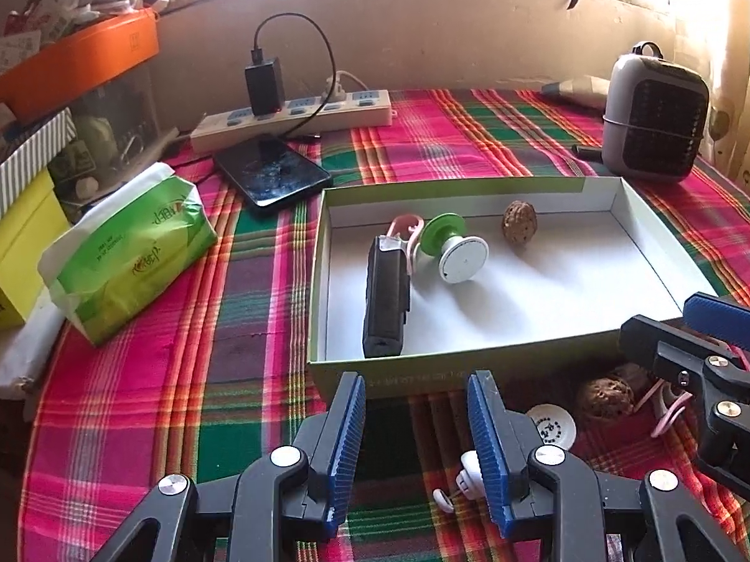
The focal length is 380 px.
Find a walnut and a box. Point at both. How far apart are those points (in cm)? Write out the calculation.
Walnut: pixel (521, 217), depth ≈ 24.8 cm
Box: pixel (548, 304), depth ≈ 23.0 cm
Difference across the image ≈ 5.9 cm
Depth difference = 24.8 − 23.0 = 1.8 cm
Distance = √(difference across the image² + depth difference²) = √(5.9² + 1.8²) = 6.2 cm
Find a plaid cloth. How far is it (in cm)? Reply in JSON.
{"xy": [203, 383], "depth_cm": 19.0}
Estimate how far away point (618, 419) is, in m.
0.155
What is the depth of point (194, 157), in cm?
39.6
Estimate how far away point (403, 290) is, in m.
0.201
